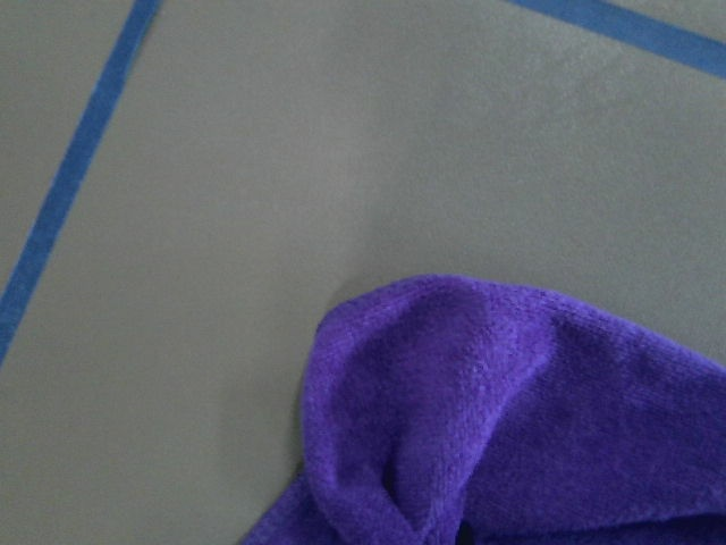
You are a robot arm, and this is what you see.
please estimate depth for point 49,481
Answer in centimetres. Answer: Approximately 18.3 centimetres.
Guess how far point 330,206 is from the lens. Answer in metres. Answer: Close to 0.179 metres.
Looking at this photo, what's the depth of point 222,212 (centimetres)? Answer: It's roughly 18.3 centimetres from the lens.
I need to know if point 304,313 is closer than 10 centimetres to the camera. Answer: nope
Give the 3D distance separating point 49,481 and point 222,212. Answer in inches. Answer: That's roughly 4.4 inches.
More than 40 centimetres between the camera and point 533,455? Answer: nope
